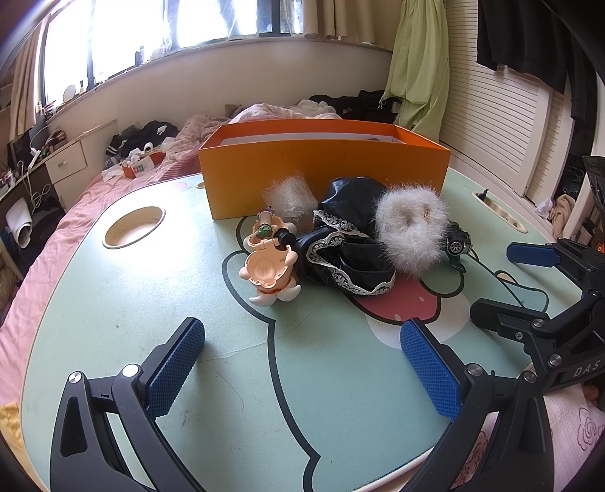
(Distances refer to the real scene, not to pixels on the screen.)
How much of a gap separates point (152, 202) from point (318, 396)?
0.873ft

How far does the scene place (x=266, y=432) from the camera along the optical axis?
0.075 metres

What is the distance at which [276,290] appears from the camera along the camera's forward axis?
11.5cm

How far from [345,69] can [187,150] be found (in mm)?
991

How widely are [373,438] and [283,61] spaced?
1.458 meters

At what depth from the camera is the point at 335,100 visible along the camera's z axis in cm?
109.6

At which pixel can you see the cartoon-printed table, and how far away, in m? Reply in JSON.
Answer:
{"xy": [113, 322], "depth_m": 0.110}

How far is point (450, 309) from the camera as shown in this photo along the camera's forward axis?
12.1cm

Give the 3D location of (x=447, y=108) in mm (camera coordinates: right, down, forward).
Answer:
(680, -668, 766)

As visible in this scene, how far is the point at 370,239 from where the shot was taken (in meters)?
0.128

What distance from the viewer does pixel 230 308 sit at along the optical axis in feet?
0.415

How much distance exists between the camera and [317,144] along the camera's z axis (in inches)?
6.58

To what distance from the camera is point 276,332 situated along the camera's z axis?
115mm

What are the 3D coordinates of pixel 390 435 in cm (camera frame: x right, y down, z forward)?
(3.9, 7.8, 7.2)

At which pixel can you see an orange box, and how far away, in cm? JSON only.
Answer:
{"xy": [325, 174], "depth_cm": 18.6}

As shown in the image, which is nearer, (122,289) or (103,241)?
(122,289)

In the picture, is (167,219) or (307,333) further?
(167,219)

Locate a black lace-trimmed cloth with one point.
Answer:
[340, 250]

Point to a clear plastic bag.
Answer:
(291, 193)

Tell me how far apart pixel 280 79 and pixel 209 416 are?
1.421 metres

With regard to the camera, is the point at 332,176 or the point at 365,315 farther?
the point at 332,176

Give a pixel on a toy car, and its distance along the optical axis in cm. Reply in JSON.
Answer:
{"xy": [457, 244], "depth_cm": 13.3}
